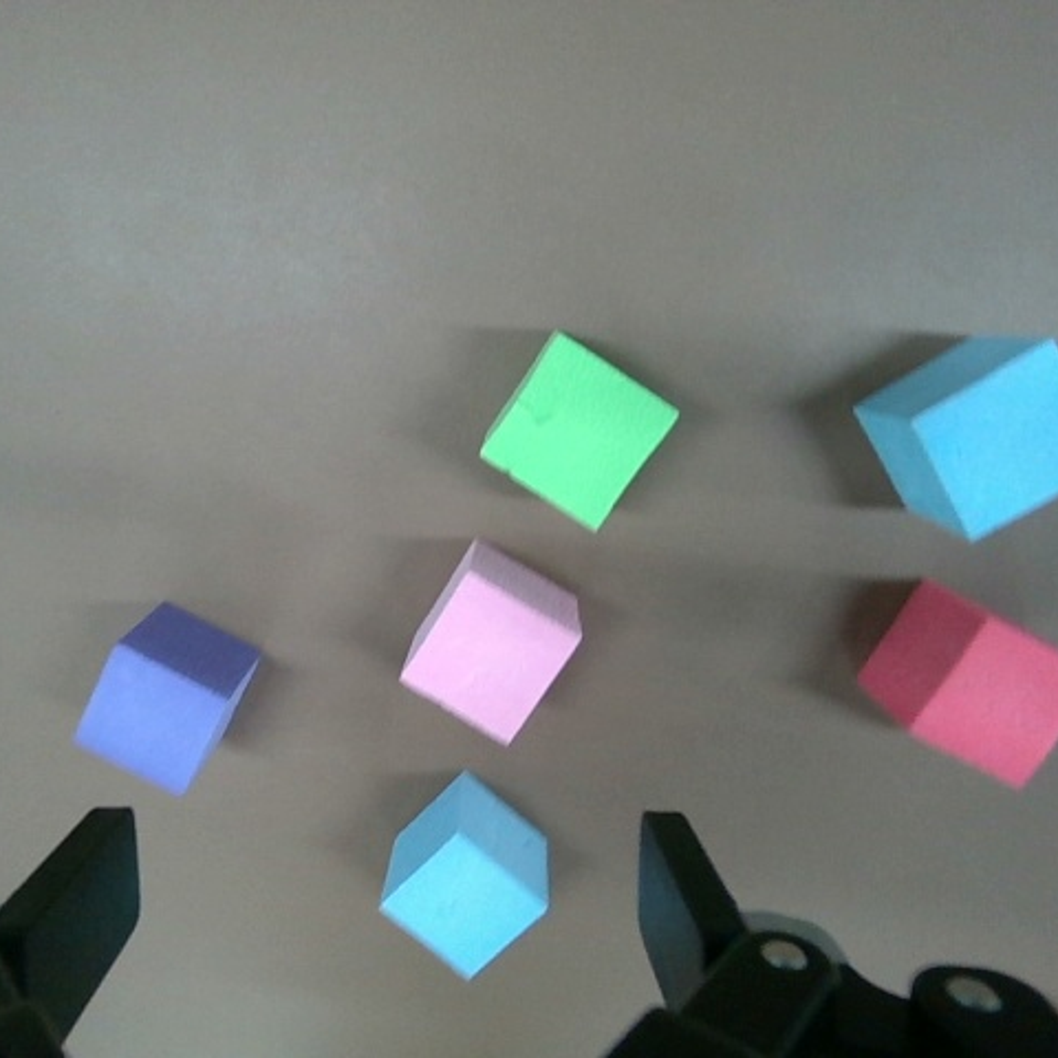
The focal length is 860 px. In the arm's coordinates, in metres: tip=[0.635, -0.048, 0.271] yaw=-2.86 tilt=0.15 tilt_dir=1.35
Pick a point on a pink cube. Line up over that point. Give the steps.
Pink cube: pixel (501, 633)
Spot straight below the gripper: (460, 541)
Gap right in the image ≈ 0.021 m
Gap up in the image ≈ -0.029 m
Image right, in the arm's axes = (cos(yaw), sin(yaw)) = (cos(-2.86), sin(-2.86)) = (-0.961, -0.278)
Image up, in the arm's axes = (-sin(yaw), cos(yaw)) = (0.278, -0.961)
Move = gap right * image right + gap up * image up = 0.021 * (-0.961, -0.278) + (-0.029) * (0.278, -0.961) = (-0.028, 0.022) m
Goal = tip + move = (0.635, -0.048) + (-0.028, 0.022) = (0.607, -0.026) m
Length of the move = sqrt((-0.028)^2 + 0.022^2) = 0.036 m
Lined up before moving (within 0.02 m)? 0.036 >= 0.02, so no
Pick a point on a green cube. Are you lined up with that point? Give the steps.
Green cube: pixel (578, 428)
Spot straight below the gripper: (460, 541)
Gap right in the image ≈ 0.053 m
Gap up in the image ≈ 0.062 m
Image right, in the arm's axes = (cos(yaw), sin(yaw)) = (cos(-2.86), sin(-2.86)) = (-0.961, -0.278)
Image up, in the arm's axes = (-sin(yaw), cos(yaw)) = (0.278, -0.961)
Move = gap right * image right + gap up * image up = 0.053 * (-0.961, -0.278) + 0.062 * (0.278, -0.961) = (-0.034, -0.074) m
Goal = tip + move = (0.635, -0.048) + (-0.034, -0.074) = (0.601, -0.122) m
Length of the move = sqrt((-0.034)^2 + (-0.074)^2) = 0.081 m
Lined up (within 0.02 m)? 0.081 >= 0.02, so no
